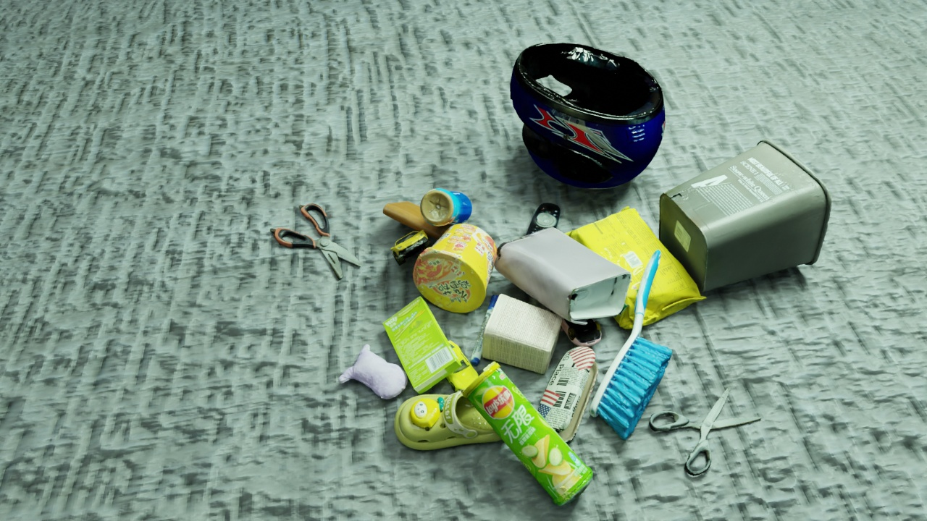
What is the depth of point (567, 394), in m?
1.01
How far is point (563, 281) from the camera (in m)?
1.09
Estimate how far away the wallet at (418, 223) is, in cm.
129.5
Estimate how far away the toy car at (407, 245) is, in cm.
121.9
